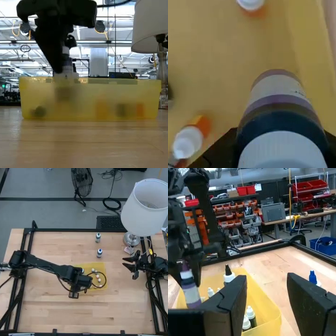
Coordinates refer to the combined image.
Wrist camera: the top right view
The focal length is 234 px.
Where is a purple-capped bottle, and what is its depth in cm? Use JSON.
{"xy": [281, 139], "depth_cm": 6.8}
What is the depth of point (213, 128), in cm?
18.7
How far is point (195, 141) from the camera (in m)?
0.150
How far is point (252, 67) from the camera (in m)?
0.176
